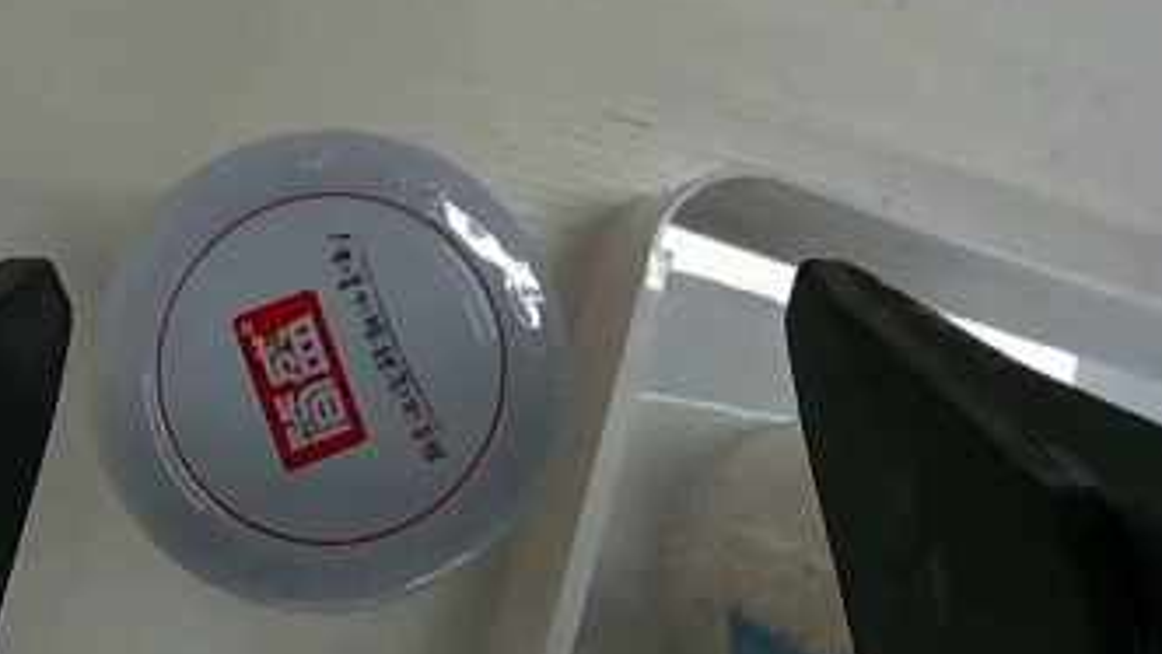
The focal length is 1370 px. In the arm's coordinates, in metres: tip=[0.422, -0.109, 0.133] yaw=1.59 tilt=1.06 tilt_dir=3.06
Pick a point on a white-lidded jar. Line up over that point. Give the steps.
White-lidded jar: pixel (334, 372)
Going straight down, the gripper lands at: (390, 305)
Gap right in the picture ≈ -0.007 m
Gap up in the picture ≈ -0.008 m
Picture right, in the arm's axes = (cos(yaw), sin(yaw)) = (cos(1.59), sin(1.59)) = (-0.019, 1.000)
Picture up, in the arm's axes = (-sin(yaw), cos(yaw)) = (-1.000, -0.019)
Move = gap right × picture right + gap up × picture up = -0.007 × (-0.019, 1.000) + (-0.008) × (-1.000, -0.019) = (0.008, -0.007) m
New position = tip + move = (0.422, -0.109) + (0.008, -0.007) = (0.430, -0.116) m
Distance to move = √(0.008² + (-0.007)²) = 0.011 m
Already lined up (within 0.02 m)? 0.011 < 0.02, so yes
